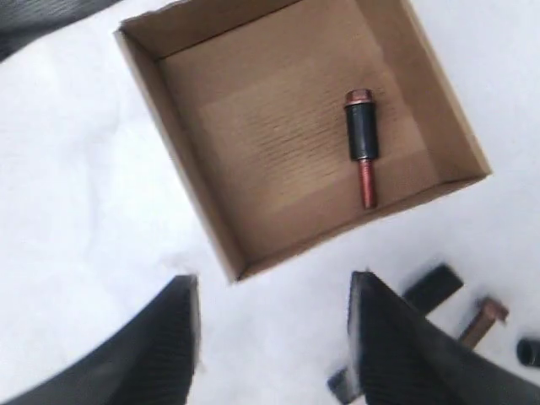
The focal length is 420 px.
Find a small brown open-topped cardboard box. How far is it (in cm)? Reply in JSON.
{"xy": [270, 152], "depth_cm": 27.1}
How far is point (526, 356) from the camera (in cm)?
26.3
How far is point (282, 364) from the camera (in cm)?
26.6
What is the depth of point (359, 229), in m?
0.270
